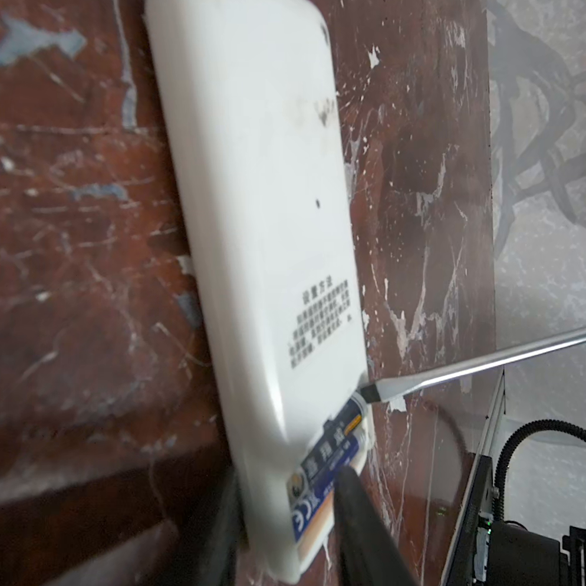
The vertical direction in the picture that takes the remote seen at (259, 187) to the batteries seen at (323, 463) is down.
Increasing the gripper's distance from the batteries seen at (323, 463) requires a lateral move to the left.
